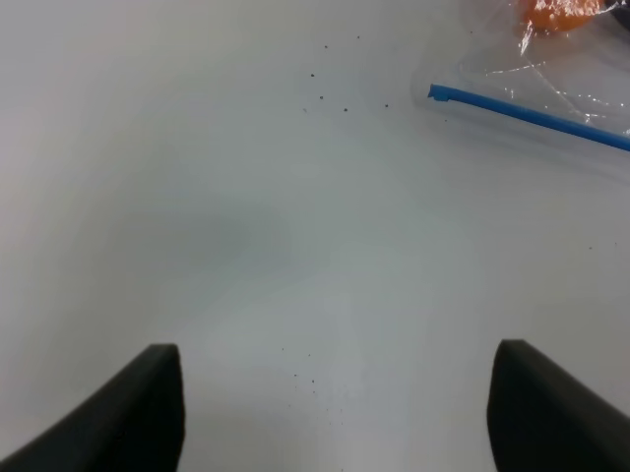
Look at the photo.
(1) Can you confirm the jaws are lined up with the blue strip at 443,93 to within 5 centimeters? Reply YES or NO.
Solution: NO
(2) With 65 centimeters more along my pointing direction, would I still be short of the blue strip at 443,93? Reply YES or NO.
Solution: NO
